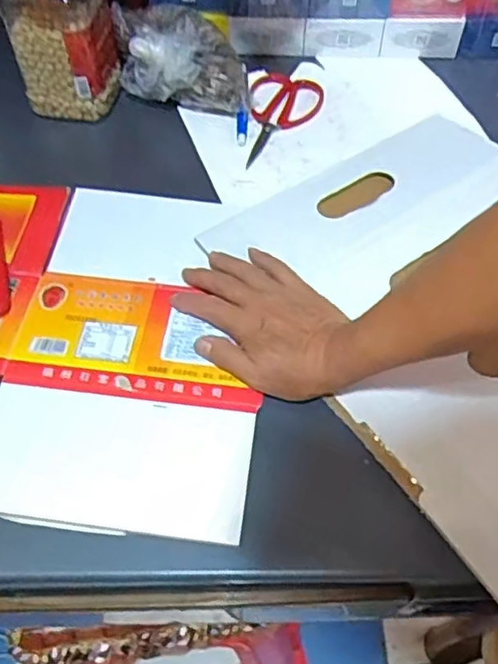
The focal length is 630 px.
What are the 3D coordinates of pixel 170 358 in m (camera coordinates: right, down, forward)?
(-0.064, 0.021, 0.511)

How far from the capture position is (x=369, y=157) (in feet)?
2.103

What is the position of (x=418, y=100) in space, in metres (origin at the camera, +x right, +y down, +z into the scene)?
(0.194, -0.266, 0.721)

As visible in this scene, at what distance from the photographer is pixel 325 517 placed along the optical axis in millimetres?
451

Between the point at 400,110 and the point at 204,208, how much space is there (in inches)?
10.80

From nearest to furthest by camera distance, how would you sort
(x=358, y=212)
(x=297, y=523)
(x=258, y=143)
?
(x=297, y=523)
(x=358, y=212)
(x=258, y=143)

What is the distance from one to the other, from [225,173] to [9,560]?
16.13 inches

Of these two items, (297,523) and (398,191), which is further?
(398,191)

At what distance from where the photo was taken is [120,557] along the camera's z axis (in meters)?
0.433

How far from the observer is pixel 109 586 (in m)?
0.435

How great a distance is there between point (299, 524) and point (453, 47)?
0.591 metres

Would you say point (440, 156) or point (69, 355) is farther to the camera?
point (440, 156)

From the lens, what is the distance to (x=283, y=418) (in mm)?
491

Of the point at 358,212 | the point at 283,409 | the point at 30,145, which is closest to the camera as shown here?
the point at 283,409

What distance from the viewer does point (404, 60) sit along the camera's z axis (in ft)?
2.460

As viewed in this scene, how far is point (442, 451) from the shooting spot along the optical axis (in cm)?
46.7

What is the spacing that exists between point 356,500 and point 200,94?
45.2cm

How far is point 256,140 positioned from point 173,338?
269 mm

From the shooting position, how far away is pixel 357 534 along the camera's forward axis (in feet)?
1.448

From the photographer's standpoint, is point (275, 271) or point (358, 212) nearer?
point (275, 271)

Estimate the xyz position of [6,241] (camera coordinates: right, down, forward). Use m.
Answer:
(-0.222, -0.084, 0.571)

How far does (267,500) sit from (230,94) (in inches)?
16.88

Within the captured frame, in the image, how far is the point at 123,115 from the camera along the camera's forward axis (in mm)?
721
